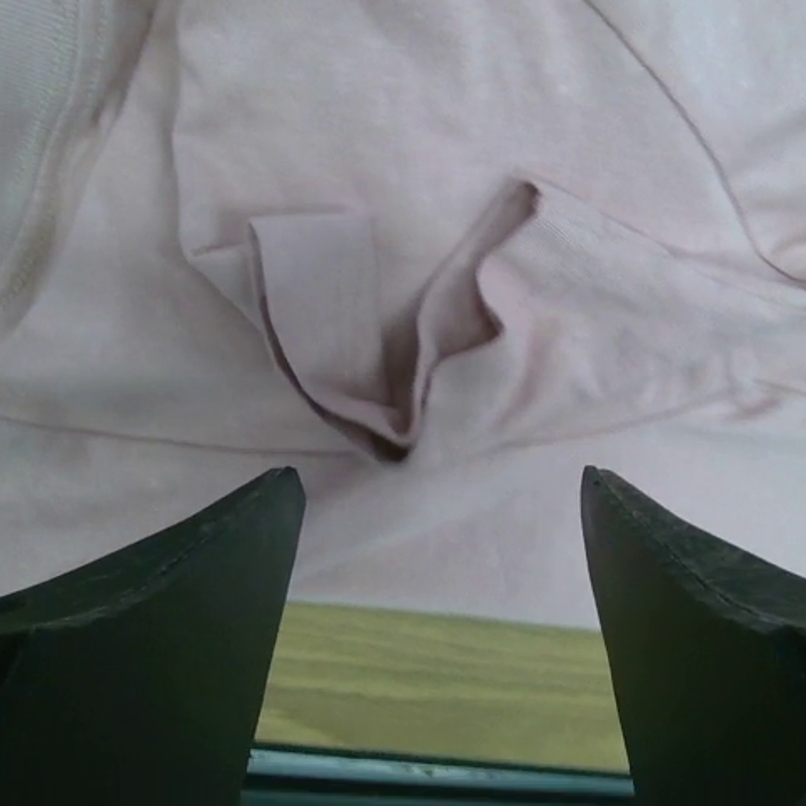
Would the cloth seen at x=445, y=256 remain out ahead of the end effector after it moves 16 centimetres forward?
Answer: No
